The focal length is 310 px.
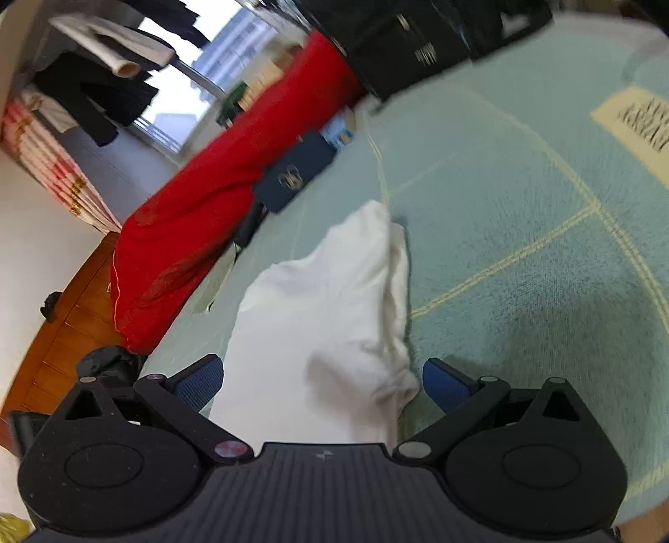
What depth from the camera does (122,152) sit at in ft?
6.980

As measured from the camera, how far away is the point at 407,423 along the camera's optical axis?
14.9cm

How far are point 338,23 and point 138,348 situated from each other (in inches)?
49.38

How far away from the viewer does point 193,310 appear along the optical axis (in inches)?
31.59

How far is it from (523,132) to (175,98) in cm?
296.9

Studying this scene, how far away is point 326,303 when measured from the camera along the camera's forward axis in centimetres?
22.9

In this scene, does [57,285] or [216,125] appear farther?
[216,125]

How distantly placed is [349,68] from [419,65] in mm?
177

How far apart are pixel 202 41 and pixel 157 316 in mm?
2120

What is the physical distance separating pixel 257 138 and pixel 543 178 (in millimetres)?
684

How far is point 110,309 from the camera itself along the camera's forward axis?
1373 mm

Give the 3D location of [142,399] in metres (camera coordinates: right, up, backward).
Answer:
(-0.049, -0.030, -0.070)

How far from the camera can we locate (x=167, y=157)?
8.280 feet

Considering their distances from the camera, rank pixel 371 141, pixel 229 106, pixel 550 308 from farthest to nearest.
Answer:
pixel 229 106 > pixel 371 141 > pixel 550 308

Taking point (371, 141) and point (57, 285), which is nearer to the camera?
point (371, 141)

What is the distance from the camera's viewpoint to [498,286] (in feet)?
0.499

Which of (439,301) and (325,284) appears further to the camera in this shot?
(325,284)

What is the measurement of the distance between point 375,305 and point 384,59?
52.1 cm

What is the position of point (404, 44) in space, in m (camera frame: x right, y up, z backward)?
(0.142, 0.423, -0.406)

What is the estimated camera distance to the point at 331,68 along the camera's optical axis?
59.5cm

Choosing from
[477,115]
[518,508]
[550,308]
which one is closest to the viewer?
[518,508]

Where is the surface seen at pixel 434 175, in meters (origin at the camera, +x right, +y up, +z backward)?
(0.100, 0.101, -0.256)

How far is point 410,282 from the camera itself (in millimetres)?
209
